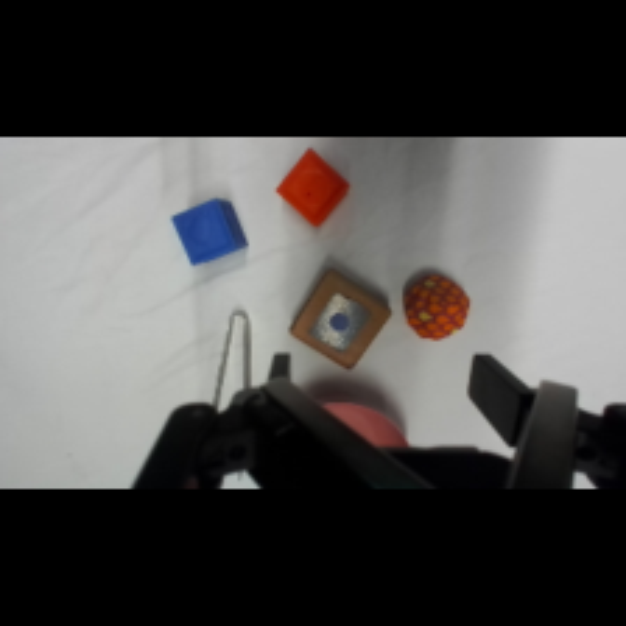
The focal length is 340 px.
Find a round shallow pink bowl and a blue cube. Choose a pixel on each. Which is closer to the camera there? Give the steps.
Round shallow pink bowl: pixel (375, 428), depth ≈ 44.5 cm
Blue cube: pixel (210, 230), depth ≈ 36.1 cm
Depths: 36.1 < 44.5
Answer: blue cube
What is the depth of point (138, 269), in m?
0.426
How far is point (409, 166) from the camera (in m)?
0.383
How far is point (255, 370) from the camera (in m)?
0.448
